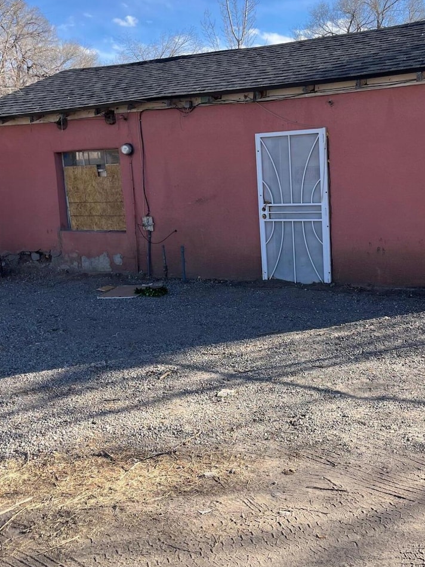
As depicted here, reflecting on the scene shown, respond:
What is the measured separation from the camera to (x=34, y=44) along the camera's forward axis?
2307 cm

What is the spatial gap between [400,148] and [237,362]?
384cm

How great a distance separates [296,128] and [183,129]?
2.05 m

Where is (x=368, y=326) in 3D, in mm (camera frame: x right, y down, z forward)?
(1804, 496, 6421)

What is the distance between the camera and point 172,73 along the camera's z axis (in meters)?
10.4

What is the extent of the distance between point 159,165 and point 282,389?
571 centimetres

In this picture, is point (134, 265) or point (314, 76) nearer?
point (314, 76)

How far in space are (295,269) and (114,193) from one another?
374 cm

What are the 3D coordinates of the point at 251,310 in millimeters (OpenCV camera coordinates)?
(512, 353, 7442)

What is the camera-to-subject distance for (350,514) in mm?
3022

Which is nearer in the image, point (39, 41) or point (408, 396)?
point (408, 396)

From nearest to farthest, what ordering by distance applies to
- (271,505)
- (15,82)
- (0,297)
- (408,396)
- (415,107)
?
(271,505) < (408,396) < (415,107) < (0,297) < (15,82)

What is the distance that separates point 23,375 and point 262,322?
278 centimetres

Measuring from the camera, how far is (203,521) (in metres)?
3.09

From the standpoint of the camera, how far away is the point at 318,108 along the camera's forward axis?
7.94 m

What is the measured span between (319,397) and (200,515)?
71.1 inches

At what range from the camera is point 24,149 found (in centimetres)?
1101

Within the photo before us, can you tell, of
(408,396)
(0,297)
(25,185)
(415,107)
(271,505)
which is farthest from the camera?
(25,185)

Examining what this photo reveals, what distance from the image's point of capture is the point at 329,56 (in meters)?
8.58

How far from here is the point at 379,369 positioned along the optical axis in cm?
517

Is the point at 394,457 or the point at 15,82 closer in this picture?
the point at 394,457

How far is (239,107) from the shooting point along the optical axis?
863cm

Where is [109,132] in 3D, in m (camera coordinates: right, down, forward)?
(-1.82, -2.67, 9.99)
